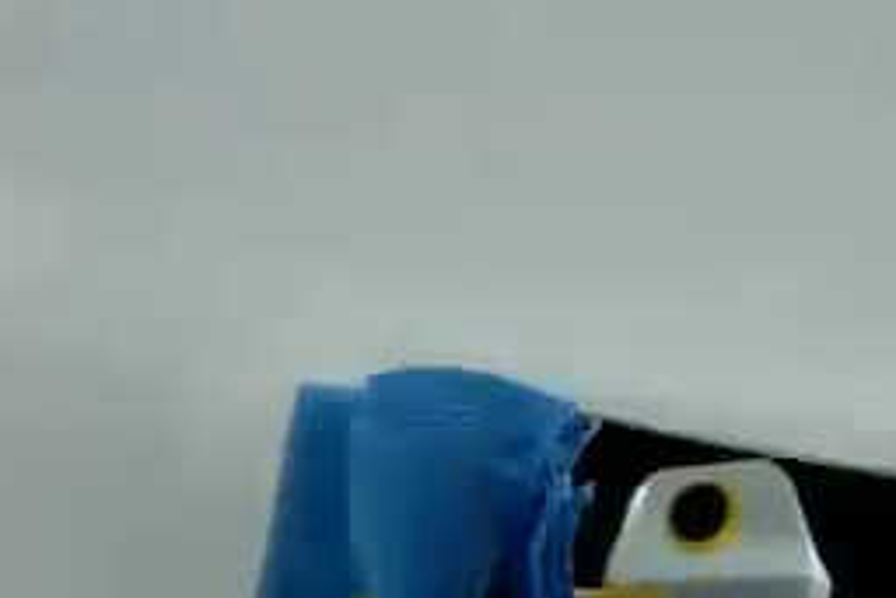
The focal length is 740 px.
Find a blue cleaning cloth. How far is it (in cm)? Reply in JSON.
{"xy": [432, 505], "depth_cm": 10.5}
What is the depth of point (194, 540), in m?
0.16
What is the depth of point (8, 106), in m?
0.25
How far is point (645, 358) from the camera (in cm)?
13.6
